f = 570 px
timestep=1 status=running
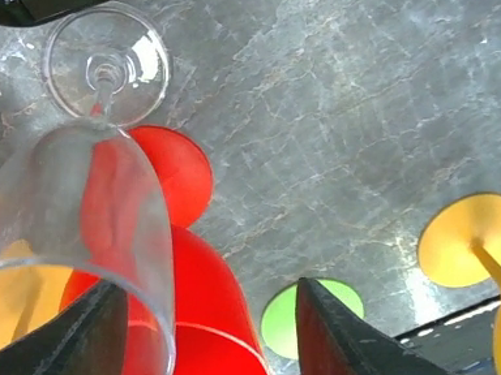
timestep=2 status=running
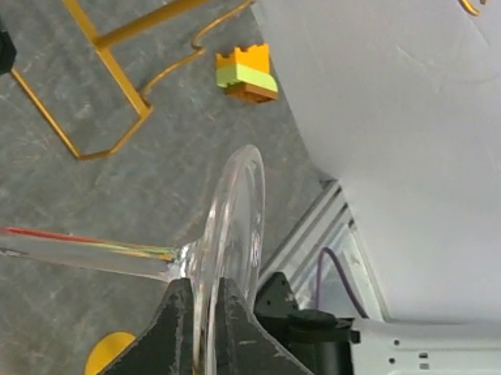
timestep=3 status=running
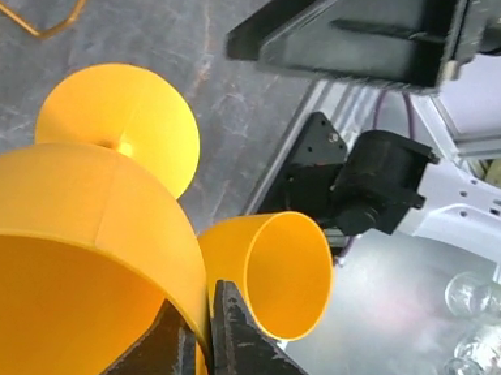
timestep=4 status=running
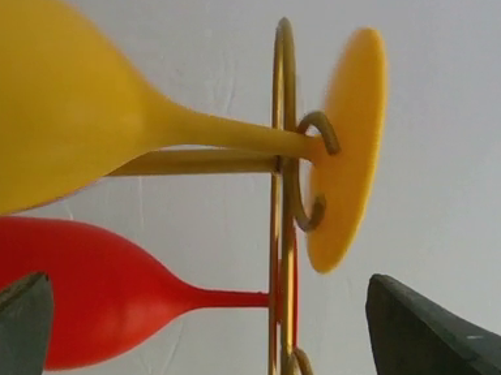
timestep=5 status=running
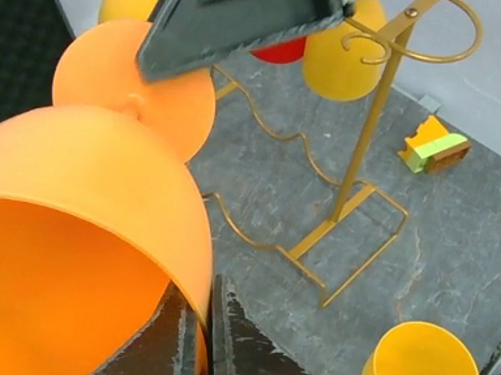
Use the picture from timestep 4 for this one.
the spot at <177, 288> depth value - 30.6 cm
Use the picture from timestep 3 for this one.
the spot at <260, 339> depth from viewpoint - 9.9 cm
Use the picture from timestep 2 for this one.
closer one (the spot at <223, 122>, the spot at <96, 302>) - the spot at <96, 302>
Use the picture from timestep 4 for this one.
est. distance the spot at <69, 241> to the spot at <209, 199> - 26.9 cm
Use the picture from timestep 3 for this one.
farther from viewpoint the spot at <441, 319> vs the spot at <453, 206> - the spot at <441, 319>
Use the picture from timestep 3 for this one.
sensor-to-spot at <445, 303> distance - 83.7 cm
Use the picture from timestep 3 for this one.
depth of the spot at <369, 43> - 25.3 cm
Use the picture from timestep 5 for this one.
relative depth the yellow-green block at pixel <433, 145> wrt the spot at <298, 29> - 53.8 cm
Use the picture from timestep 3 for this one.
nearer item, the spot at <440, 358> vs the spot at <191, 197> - the spot at <191, 197>
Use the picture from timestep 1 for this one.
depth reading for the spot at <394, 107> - 33.6 cm
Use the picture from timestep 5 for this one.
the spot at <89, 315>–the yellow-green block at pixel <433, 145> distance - 66.0 cm
